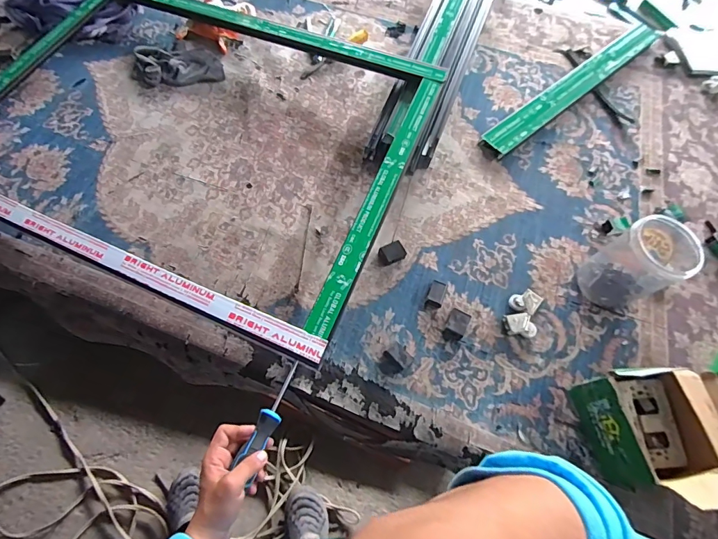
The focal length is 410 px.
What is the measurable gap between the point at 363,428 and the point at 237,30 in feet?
3.339

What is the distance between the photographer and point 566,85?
102.7cm

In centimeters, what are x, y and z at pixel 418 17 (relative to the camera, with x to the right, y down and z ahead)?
(16.6, -72.1, 114.7)

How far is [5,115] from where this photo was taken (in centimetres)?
83.9

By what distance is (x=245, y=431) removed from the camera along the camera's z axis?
1.829 feet

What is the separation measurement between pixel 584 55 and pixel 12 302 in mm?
1868

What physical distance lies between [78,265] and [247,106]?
1.659 feet

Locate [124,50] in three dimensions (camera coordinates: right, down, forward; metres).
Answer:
(-0.626, -0.583, 0.992)

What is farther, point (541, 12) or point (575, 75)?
point (541, 12)

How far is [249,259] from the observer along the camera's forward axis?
758 mm

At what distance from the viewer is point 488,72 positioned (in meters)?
1.070

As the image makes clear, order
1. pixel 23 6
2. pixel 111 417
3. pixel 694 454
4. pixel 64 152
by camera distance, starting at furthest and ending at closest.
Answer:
pixel 111 417 → pixel 23 6 → pixel 64 152 → pixel 694 454

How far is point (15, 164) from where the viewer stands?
0.780 meters

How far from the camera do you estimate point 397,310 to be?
29.66 inches

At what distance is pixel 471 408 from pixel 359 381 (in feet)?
0.603

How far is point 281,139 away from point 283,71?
237mm

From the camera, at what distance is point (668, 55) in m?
1.137

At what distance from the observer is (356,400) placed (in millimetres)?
678

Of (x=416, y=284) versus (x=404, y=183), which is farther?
(x=404, y=183)

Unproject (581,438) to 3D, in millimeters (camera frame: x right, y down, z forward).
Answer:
(341, 261, 706)

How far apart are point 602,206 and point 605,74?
40.3 centimetres

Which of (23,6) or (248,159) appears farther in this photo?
(23,6)

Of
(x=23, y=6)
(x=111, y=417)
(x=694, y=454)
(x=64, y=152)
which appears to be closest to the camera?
(x=694, y=454)
